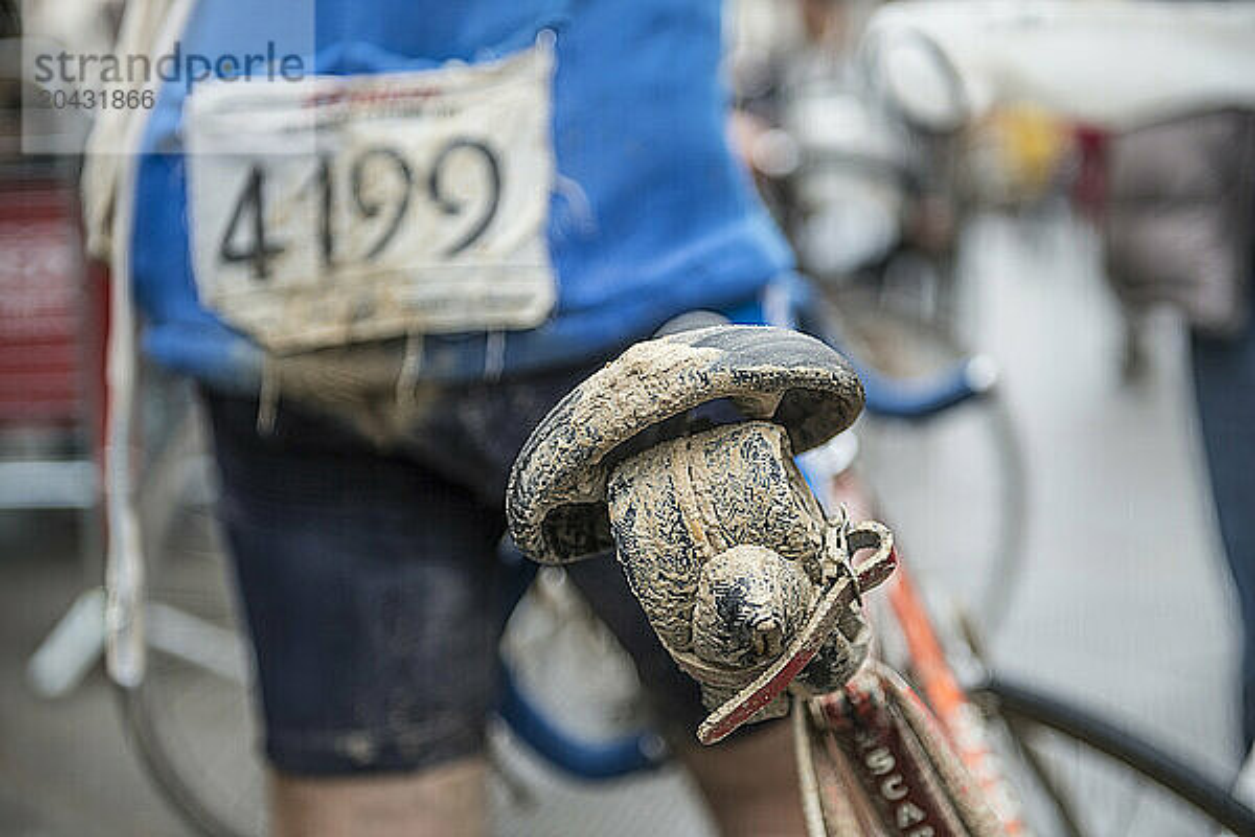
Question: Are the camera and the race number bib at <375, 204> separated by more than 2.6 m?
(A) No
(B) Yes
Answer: A

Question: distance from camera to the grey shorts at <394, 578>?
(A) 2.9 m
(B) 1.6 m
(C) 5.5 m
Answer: B

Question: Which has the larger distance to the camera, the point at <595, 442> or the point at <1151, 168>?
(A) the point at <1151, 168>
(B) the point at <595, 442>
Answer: A

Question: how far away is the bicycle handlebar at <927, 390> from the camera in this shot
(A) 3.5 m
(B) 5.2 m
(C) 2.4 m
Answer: C

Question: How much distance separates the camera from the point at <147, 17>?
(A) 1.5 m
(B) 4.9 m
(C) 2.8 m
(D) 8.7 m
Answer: A

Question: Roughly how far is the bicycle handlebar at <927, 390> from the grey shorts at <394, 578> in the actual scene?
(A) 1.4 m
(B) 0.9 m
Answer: B

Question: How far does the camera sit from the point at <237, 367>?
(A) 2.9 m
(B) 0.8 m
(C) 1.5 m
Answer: C

